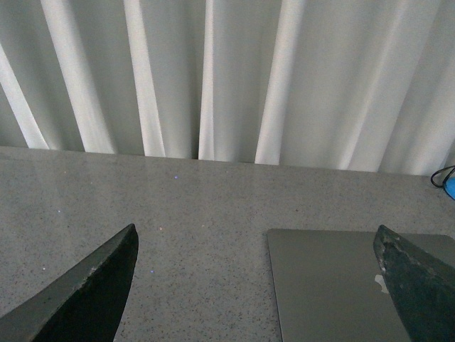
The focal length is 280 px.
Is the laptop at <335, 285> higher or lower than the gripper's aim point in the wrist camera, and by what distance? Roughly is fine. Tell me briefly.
Roughly 10 inches down.

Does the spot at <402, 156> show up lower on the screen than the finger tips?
No.

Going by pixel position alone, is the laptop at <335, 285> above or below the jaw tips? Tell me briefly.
In the camera image, the laptop at <335, 285> is below the jaw tips.

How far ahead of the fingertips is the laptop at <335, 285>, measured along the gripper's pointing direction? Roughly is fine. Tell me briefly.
It's 7 inches.

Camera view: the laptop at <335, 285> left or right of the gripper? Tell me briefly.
Right, no doubt.

